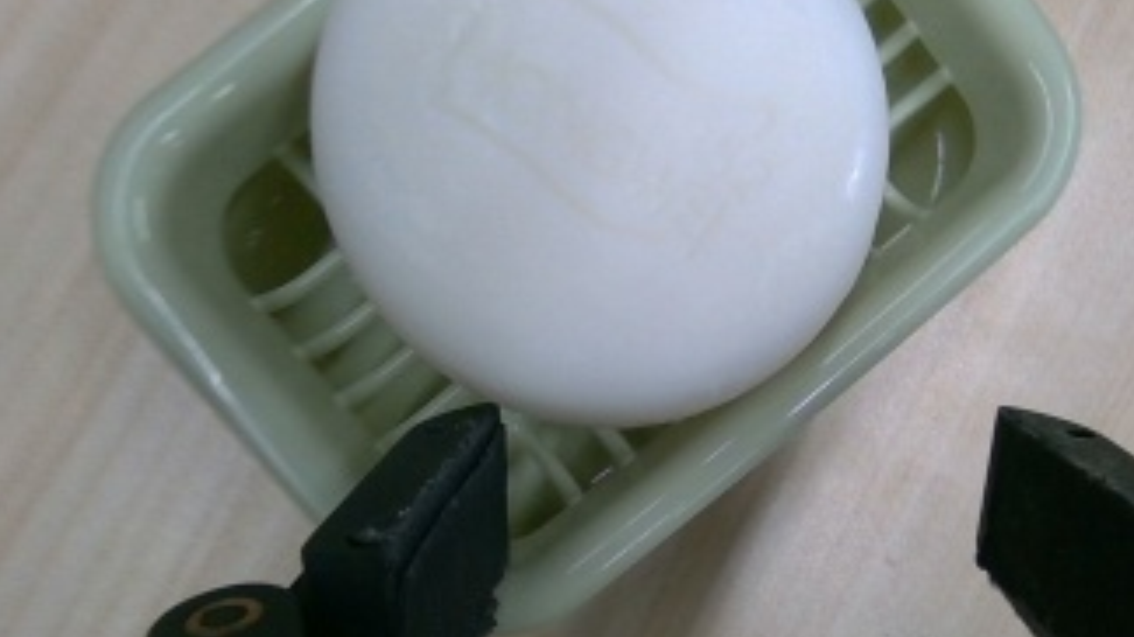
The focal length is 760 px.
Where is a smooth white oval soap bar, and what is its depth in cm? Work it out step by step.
Position in the image: (600, 152)
Edges: (327, 208), (876, 208)
Apparent size = 876 − 327 = 549 px
Real size ≈ 6.3 cm
Distance from the camera = focal length × real size ÷ apparent size = 760 × 6.3 ÷ 549 = 8.7 cm
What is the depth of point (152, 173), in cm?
9.6
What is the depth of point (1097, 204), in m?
0.14
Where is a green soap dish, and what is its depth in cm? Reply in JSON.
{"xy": [222, 260], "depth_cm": 10.9}
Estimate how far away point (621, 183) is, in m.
0.08
